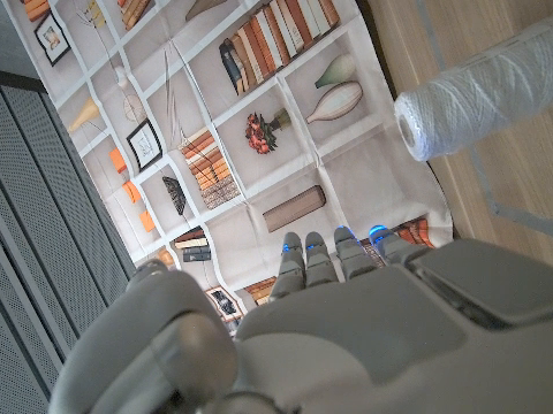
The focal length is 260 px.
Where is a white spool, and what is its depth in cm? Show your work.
Position in the image: (505, 79)
Edges: (493, 48), (523, 116)
Span in pixels = sqrt((523 - 493)**2 + (116 - 48)**2) = 74 px
Actual span ~ 4.4 cm
Depth = focal length * actual span / span in pixels = 260 * 4.4 / 74 = 15.5 cm
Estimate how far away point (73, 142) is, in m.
0.817
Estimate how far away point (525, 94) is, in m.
0.155
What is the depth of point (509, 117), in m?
0.163
